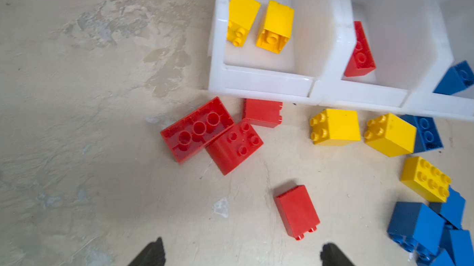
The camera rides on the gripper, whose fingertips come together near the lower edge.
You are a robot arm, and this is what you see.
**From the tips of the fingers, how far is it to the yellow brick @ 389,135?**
Approximately 22.8 cm.

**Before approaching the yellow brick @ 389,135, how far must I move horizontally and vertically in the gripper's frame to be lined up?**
Right by 16.0 cm; down by 3.3 cm.

